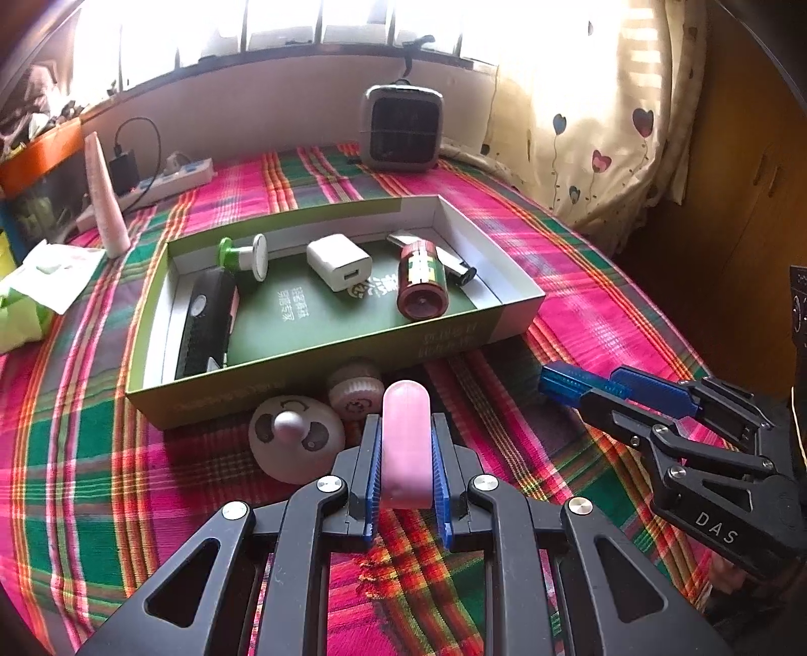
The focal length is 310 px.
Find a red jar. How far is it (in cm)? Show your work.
Location: (421, 284)
Edge pixels: (398, 283), (445, 276)
Apparent span = √((445 - 398)² + (283 - 276)²) = 48 px
True span ≈ 2.9 cm
Depth = focal length · true span / apparent span = 310 · 2.9 / 48 = 18.7 cm
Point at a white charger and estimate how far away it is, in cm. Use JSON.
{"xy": [338, 265], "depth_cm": 19.5}
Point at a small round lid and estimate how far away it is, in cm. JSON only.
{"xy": [355, 391], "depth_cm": 13.3}
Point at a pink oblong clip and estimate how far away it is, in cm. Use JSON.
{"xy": [406, 448], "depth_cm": 10.1}
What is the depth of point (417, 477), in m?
0.097
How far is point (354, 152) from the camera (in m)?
0.469
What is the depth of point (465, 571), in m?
0.105
